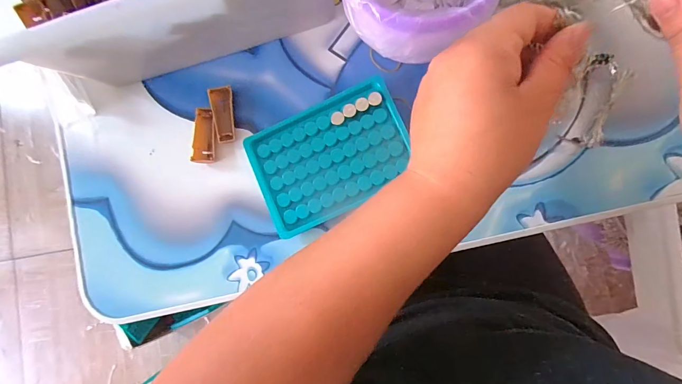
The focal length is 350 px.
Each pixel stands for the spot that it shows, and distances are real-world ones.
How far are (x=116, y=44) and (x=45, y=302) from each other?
88.1 cm

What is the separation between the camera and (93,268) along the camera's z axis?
1.090 feet

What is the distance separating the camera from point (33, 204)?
0.92 m

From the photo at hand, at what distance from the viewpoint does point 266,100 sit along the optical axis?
31.6 centimetres

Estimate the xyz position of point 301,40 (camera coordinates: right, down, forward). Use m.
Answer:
(-0.037, -0.138, 0.319)

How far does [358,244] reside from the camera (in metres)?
0.20

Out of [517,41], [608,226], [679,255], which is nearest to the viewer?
[517,41]

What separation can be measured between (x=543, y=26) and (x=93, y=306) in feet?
1.35

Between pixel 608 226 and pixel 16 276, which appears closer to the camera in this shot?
pixel 608 226

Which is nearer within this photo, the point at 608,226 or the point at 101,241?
the point at 101,241

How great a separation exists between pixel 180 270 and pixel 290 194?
124 millimetres

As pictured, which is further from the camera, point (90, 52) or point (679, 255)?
point (679, 255)

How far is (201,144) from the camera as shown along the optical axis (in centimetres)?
31.7

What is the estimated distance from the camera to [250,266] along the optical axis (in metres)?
0.31

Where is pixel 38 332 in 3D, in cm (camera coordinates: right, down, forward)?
(-75.1, 34.8, 86.5)

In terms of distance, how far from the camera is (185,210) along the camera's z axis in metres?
0.32

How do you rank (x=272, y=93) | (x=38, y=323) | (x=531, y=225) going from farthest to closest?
(x=38, y=323)
(x=272, y=93)
(x=531, y=225)

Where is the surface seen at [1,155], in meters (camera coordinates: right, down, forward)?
(-0.928, -0.099, 0.953)

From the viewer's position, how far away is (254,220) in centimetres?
30.5

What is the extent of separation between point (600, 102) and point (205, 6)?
312 mm

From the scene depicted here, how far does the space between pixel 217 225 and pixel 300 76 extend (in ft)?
0.50

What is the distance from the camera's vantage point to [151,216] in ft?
1.06

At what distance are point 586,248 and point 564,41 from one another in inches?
28.01
